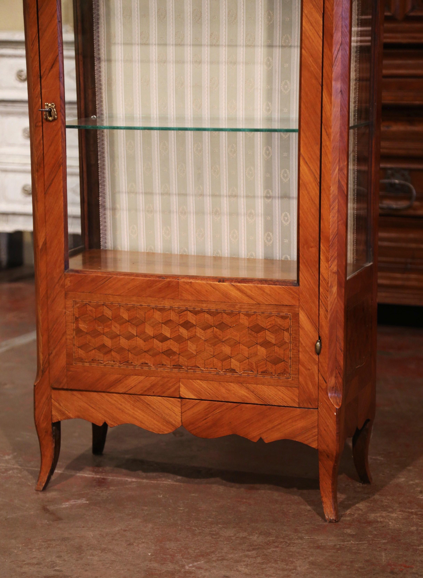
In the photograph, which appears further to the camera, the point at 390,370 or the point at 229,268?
the point at 390,370

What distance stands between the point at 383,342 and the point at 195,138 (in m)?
2.08

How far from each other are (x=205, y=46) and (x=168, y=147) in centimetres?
27

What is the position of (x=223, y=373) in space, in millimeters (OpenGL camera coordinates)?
(30, -221, -2066)

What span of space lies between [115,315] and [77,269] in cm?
16

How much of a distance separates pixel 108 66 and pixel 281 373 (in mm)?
931

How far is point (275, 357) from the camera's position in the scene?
6.66 feet

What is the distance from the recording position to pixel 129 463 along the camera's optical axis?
8.13 feet

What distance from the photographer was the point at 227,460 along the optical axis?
2.50m

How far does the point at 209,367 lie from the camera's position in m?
2.07

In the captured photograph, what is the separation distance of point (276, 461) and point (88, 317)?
791mm

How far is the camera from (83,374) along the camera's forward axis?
7.10 ft

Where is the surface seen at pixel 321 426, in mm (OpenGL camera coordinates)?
(281, -351, -2023)

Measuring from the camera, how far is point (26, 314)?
4.23 m

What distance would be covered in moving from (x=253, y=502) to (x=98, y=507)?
1.40 feet

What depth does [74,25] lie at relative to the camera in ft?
6.77

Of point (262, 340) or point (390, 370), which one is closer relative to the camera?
point (262, 340)

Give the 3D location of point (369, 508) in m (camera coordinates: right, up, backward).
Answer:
(0.43, -0.60, -2.16)

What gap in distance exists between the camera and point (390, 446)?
2.61 m

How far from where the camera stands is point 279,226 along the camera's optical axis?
6.74ft
